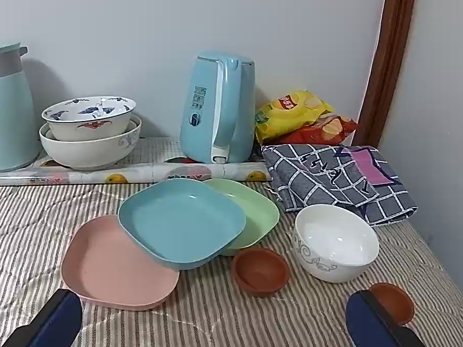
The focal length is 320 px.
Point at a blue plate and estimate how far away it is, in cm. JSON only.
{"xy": [181, 221], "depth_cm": 41.4}
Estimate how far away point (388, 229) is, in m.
0.514
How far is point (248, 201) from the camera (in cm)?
50.3
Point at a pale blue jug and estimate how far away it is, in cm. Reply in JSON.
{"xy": [3, 105], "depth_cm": 45.6}
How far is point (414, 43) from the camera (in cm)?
58.2
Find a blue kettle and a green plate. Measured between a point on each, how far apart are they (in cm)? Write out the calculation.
Blue kettle: at (218, 114), depth ≈ 52.7 cm
Green plate: at (261, 212), depth ≈ 48.6 cm
Offset in the image plane ≈ 17.8 cm
Depth offset = 52.7 − 48.6 = 4.1 cm
Distance = √(offset in the image plane² + depth offset²) = √(17.8² + 4.1²) = 18.3 cm
